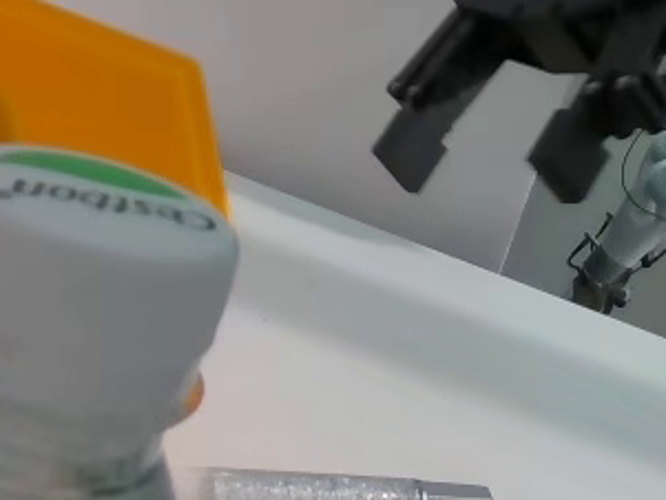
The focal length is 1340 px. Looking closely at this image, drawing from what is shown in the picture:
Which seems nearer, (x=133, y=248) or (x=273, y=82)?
(x=133, y=248)

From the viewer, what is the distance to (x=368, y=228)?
0.814 meters

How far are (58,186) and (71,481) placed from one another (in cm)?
3.0

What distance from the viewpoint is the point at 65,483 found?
0.465 feet

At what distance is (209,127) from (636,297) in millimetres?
1775

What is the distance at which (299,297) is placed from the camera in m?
0.667

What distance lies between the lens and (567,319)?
76.4 centimetres

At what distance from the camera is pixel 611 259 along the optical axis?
77.15 inches

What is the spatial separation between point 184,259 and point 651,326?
7.072 ft

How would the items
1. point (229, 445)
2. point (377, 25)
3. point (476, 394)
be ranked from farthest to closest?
point (377, 25)
point (476, 394)
point (229, 445)

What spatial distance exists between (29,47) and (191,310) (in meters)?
0.411

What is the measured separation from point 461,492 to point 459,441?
7.1cm

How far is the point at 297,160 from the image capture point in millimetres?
875

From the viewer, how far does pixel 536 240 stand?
2.261 metres

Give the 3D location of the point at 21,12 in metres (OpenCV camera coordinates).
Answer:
(-0.120, -0.092, 0.528)

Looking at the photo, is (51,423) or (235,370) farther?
(235,370)

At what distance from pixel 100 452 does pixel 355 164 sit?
28.91 inches

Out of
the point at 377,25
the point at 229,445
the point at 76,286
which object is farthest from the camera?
the point at 377,25

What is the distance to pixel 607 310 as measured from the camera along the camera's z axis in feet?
6.621

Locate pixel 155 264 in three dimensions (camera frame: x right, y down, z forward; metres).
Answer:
(-0.017, 0.001, 0.132)

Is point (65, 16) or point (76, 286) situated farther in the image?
point (65, 16)

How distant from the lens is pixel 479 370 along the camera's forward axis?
0.647 meters

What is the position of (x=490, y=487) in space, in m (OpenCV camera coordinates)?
(0.061, 0.092, 0.530)
